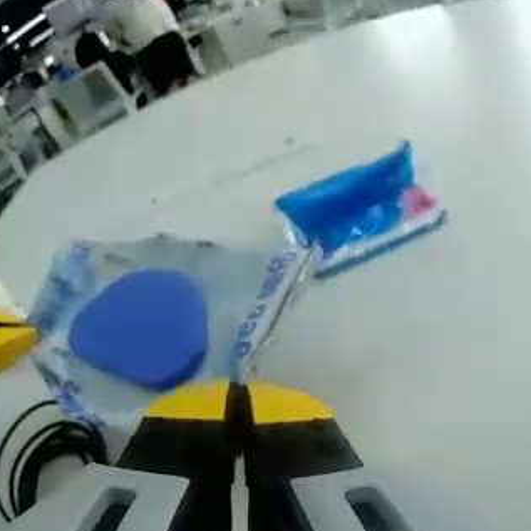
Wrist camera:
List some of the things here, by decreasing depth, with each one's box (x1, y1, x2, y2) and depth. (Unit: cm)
- white office chair: [54, 62, 134, 139], 214.8 cm
- blue tissue pack: [275, 141, 446, 276], 28.3 cm
- blue oval object: [69, 270, 208, 390], 18.7 cm

